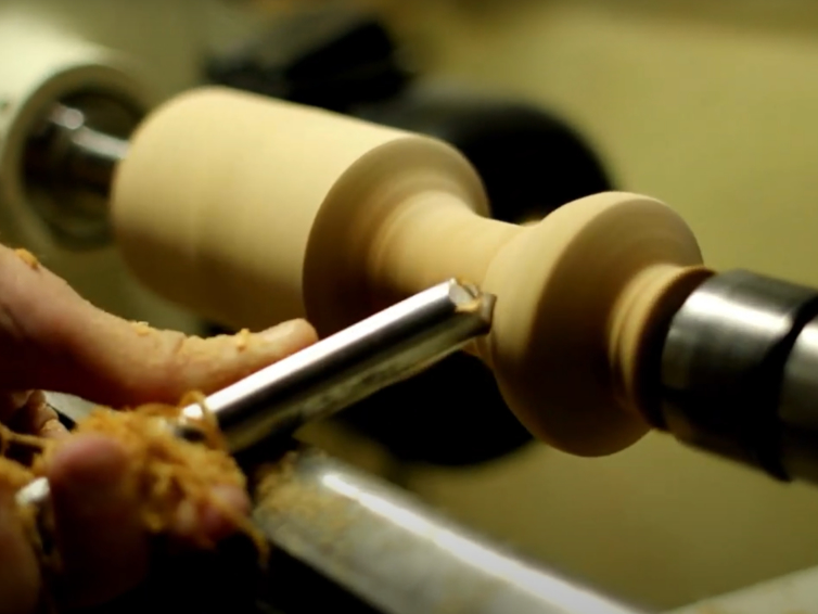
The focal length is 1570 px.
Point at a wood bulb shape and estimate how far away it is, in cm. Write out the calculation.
Position in the image: (405, 238)
Edge pixels: (126, 163), (662, 331)
Size in the image = sqrt((662 - 126)**2 + (331 - 163)**2) = 562 px
Physical size ~ 13.5 cm
Distance from the camera = focal length * physical size / size in the image = 1570 * 13.5 / 562 = 37.7 cm
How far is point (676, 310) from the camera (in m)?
0.312
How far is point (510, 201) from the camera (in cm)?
51.0
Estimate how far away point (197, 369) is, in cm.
33.0
